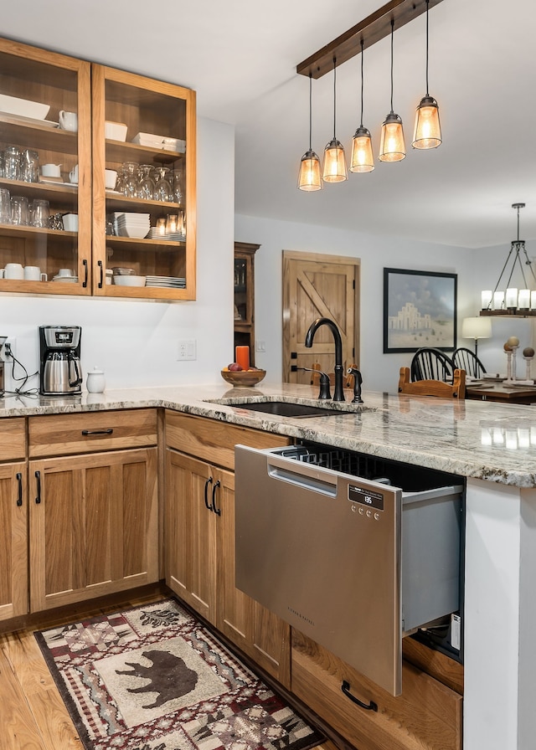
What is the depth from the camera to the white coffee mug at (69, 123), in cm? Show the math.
Edge pixels: (68, 111), (68, 131)
Real size across the view: about 9.1 cm
Size in pixels = 131 - 111 = 20 px
Focal length: about 580 px
Distance = focal length * real size / size in pixels = 580 * 9.1 / 20 = 263.9 cm
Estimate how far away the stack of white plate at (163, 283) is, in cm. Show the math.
Edge pixels: (145, 281), (186, 283)
Real size across the view: about 20.5 cm
Size in pixels = sqrt((186 - 145)^2 + (283 - 281)^2) = 41 px
Distance = focal length * real size / size in pixels = 580 * 20.5 / 41 = 290.0 cm
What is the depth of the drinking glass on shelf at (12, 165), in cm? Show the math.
Edge pixels: (12, 146), (11, 180)
Real size across the view: about 14.6 cm
Size in pixels = sqrt((12 - 11)^2 + (180 - 146)^2) = 34 px
Distance = focal length * real size / size in pixels = 580 * 14.6 / 34 = 249.1 cm
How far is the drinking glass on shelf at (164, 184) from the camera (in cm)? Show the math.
Edge pixels: (165, 167), (163, 202)
Real size across the view: about 17.4 cm
Size in pixels = sqrt((165 - 163)^2 + (202 - 167)^2) = 35 px
Distance = focal length * real size / size in pixels = 580 * 17.4 / 35 = 288.3 cm
